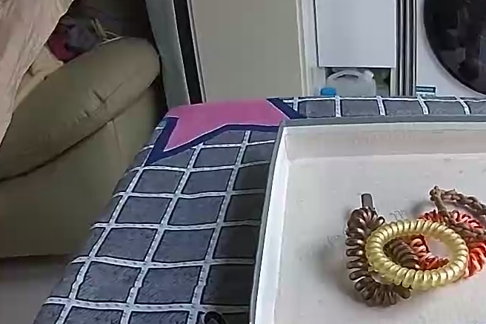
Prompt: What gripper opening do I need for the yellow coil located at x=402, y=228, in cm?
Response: 5.7 cm

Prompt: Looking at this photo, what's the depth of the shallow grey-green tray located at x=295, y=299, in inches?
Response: 9.9 in

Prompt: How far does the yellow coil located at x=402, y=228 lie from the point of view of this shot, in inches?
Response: 10.2 in

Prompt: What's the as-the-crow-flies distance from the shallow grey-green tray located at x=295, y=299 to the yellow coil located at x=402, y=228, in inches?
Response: 2.9 in

